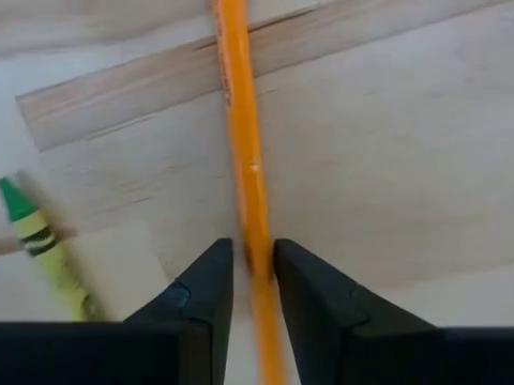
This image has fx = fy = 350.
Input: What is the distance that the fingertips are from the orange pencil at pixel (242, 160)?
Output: 3.9 centimeters
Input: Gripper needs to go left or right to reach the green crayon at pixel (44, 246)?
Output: Left
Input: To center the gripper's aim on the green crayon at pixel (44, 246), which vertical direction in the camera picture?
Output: Up
